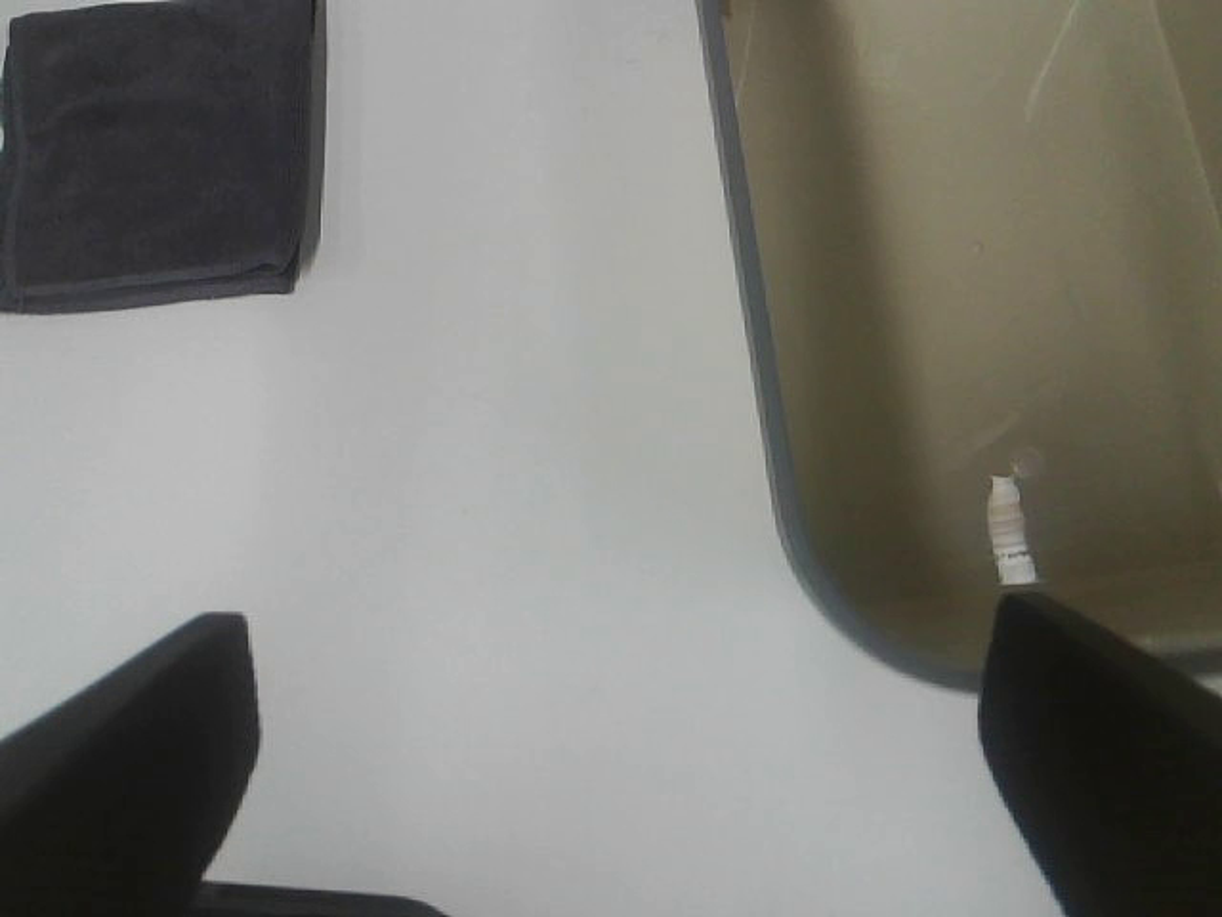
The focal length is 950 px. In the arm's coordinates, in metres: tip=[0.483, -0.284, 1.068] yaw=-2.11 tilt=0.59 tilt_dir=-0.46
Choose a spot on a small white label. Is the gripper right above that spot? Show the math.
Small white label: pixel (1007, 530)
Spot straight below the gripper: (633, 649)
Offset right in the image ~ 0.168 m
Offset up in the image ~ 0.053 m
Image right, in the arm's axes = (cos(yaw), sin(yaw)) = (cos(-2.11), sin(-2.11)) = (-0.513, -0.858)
Image up, in the arm's axes = (-sin(yaw), cos(yaw)) = (0.858, -0.513)
Move = offset right * image right + offset up * image up = 0.168 * (-0.513, -0.858) + 0.053 * (0.858, -0.513) = (-0.041, -0.171) m
New position = tip + move = (0.483, -0.284) + (-0.041, -0.171) = (0.442, -0.455) m
Length of the move = sqrt((-0.041)**2 + (-0.171)**2) = 0.176 m
Lined up (within 0.02 m)? 0.176 >= 0.02, so no
